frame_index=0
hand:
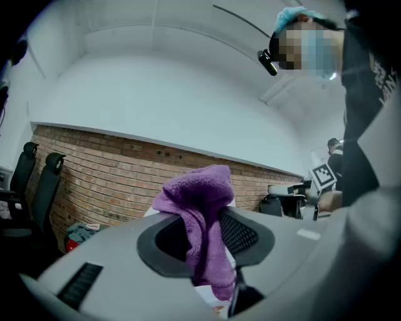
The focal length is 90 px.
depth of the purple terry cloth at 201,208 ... 3.8in.
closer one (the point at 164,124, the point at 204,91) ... The point at 164,124.
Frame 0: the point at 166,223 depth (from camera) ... 2.7in.
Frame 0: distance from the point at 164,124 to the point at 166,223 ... 31.1in.
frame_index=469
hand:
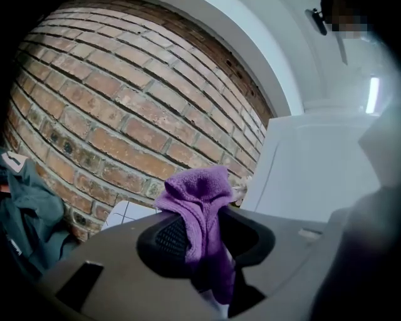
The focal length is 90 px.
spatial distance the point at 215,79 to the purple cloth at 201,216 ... 16.3in.
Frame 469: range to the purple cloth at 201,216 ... 3.2in.
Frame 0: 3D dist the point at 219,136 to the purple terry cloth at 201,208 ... 33.6in.
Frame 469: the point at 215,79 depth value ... 11.4in.
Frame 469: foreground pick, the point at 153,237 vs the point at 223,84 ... The point at 153,237.
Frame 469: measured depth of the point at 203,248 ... 3.0in.
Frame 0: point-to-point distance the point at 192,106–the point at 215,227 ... 38.7in.
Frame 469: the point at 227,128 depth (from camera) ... 13.2in.
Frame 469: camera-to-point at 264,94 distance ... 17.0in.
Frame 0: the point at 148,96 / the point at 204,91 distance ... 24.6in.
